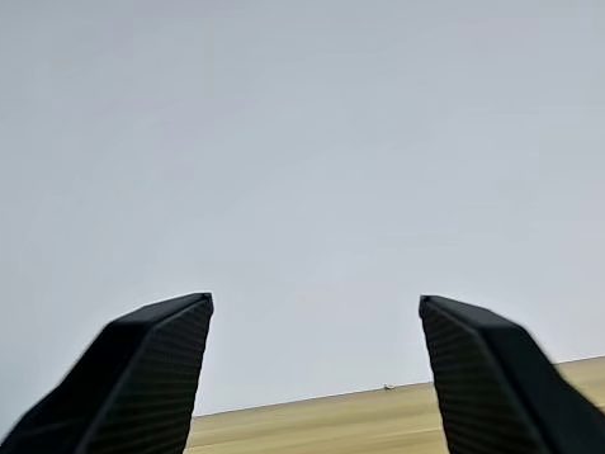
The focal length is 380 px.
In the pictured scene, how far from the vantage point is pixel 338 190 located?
29.96 inches

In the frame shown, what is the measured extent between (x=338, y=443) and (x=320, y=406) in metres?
0.168

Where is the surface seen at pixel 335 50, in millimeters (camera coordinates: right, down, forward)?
(62, -331, 764)

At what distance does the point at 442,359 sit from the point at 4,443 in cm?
8.1

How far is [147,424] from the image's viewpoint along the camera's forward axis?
65mm

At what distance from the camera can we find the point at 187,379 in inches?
3.27

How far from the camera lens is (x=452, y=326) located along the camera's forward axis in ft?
0.258

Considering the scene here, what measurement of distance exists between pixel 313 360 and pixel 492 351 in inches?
28.53

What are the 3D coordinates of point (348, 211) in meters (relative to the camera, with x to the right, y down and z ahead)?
(0.090, -0.030, 0.759)

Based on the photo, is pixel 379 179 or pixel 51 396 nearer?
pixel 51 396

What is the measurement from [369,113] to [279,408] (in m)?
0.606

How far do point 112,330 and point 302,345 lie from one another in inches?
28.18

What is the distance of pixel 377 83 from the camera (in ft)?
2.507

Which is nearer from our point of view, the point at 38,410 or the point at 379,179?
the point at 38,410

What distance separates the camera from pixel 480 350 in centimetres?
6.6

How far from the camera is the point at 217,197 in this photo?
0.769 meters

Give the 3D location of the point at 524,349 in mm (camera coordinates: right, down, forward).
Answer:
(38, 21, 64)

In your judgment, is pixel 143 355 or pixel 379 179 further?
pixel 379 179

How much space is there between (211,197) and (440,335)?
72.1 cm

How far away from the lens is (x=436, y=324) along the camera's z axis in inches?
3.46

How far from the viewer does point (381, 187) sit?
0.758 metres
